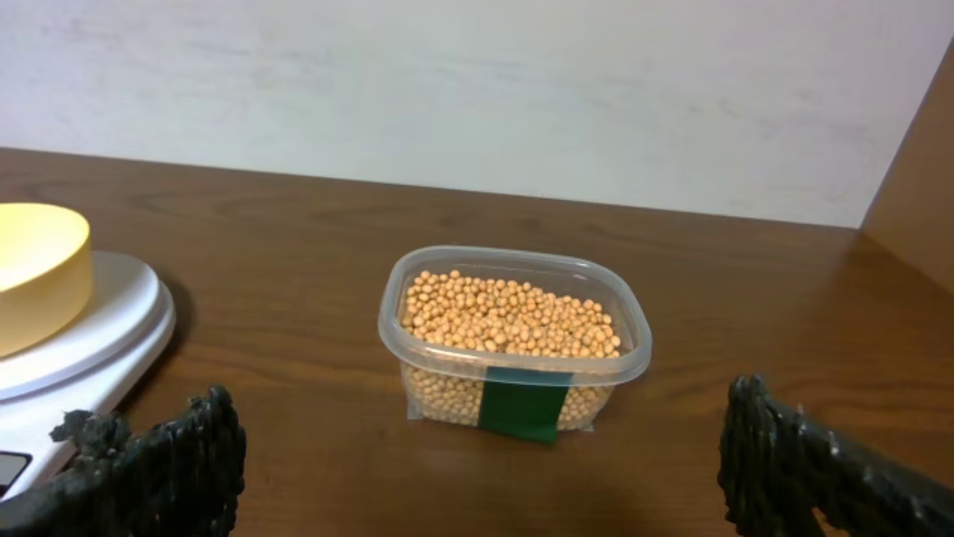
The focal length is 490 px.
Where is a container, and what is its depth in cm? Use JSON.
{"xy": [452, 375], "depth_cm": 25.9}
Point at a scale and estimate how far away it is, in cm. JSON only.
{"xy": [81, 367], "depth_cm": 26.8}
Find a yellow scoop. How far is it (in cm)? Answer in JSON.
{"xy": [45, 231], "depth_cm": 30.8}
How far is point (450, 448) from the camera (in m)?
0.284
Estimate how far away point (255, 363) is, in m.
0.330
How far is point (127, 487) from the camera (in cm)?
6.8
